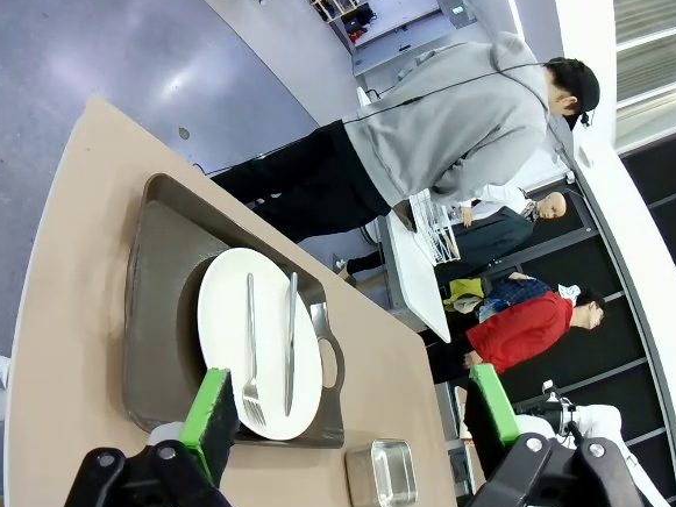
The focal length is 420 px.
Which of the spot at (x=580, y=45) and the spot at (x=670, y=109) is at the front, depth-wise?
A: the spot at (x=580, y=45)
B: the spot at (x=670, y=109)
A
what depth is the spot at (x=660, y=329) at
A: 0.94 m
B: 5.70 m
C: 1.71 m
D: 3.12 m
D
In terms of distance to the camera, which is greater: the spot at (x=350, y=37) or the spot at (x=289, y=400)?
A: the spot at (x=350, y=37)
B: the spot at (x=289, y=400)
A
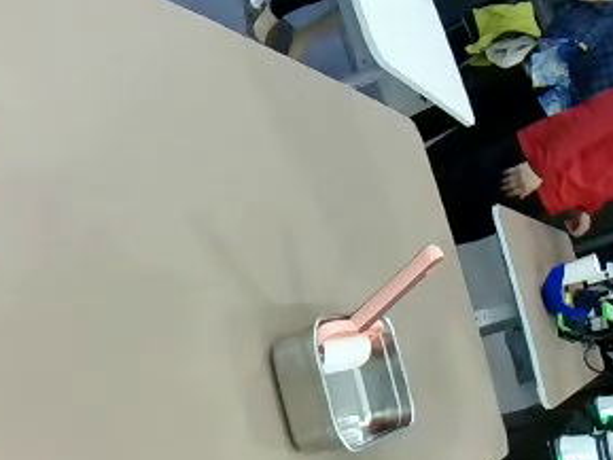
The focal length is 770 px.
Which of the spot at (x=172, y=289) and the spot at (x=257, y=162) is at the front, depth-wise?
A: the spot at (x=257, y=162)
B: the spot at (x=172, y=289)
B
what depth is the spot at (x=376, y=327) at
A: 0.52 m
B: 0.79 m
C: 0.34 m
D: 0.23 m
B
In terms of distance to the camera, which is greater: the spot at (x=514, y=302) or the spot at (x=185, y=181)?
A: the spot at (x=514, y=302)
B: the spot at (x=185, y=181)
A
